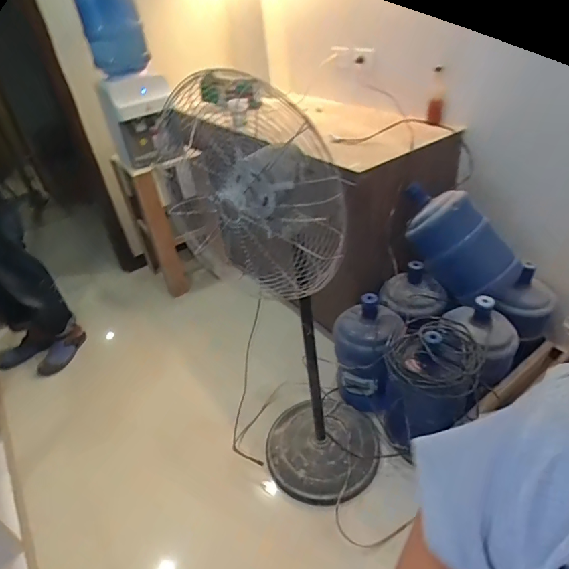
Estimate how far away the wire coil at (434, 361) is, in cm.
134.7
